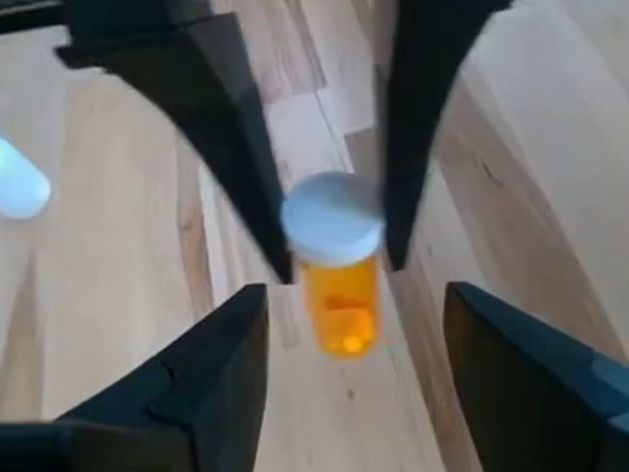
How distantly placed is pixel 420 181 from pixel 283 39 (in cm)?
26.1

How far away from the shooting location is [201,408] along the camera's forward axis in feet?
0.206

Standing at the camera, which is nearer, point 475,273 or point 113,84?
point 475,273

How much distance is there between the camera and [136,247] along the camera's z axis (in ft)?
1.031

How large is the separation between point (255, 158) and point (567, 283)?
0.191 m

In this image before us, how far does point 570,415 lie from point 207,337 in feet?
0.159

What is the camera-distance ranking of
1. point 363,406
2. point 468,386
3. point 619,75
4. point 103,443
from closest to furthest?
1. point 103,443
2. point 468,386
3. point 363,406
4. point 619,75

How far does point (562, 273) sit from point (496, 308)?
0.189 metres

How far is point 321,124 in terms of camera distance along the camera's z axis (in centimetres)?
32.9

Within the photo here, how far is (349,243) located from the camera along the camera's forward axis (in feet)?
0.417

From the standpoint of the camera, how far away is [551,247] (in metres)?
0.269

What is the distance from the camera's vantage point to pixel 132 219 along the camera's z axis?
32.3cm

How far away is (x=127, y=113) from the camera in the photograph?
14.33 inches

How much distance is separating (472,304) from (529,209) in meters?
0.203

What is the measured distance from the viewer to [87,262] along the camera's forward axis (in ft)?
1.035

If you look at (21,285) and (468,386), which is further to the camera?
(21,285)

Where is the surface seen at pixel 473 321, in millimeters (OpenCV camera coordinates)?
(26, 14, 91)

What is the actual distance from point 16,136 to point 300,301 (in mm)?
238

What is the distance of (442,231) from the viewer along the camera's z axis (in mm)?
283

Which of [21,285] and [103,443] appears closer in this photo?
[103,443]

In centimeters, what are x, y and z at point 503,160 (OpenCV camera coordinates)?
(10.0, -4.0, 29.4)

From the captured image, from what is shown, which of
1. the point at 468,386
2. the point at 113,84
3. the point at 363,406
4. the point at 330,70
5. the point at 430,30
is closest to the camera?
the point at 468,386

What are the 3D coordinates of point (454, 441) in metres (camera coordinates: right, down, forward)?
(0.059, 0.086, 0.239)
